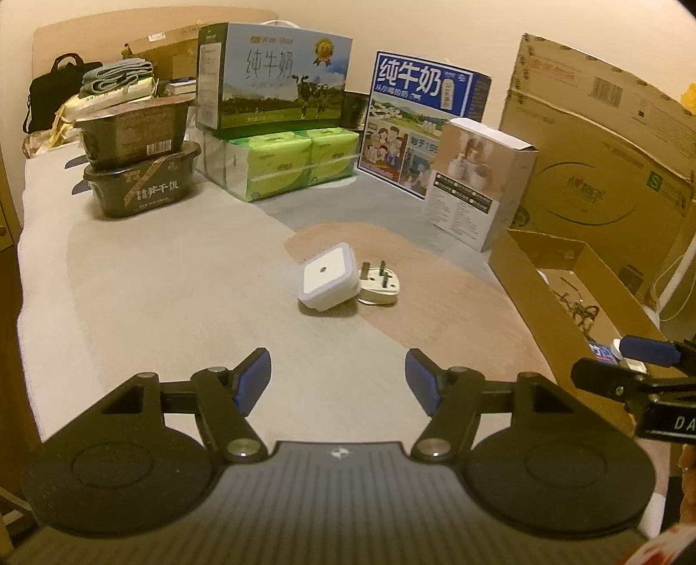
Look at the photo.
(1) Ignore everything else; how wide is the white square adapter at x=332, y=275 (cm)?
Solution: approx. 6.8 cm
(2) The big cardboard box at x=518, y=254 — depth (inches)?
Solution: approx. 15.2 in
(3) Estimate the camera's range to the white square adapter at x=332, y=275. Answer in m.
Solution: approx. 0.319 m
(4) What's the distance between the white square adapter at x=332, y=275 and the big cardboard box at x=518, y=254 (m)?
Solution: approx. 0.256 m
